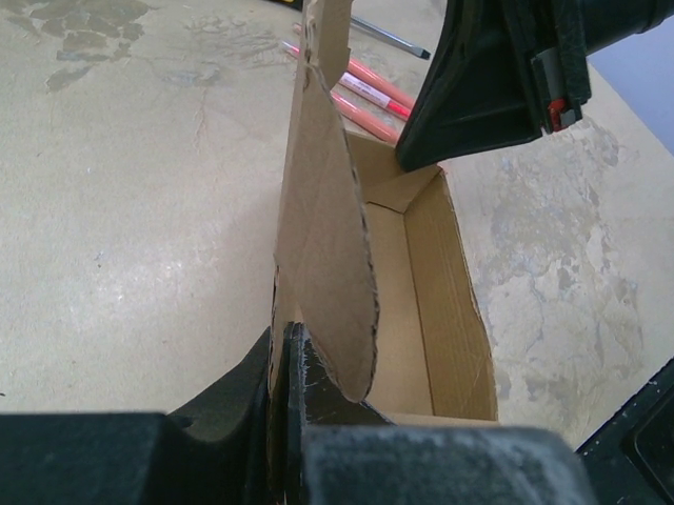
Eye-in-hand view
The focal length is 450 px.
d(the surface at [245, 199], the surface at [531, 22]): 187 mm.
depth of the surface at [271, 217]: 300 mm.
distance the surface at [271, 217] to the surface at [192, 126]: 87 mm.
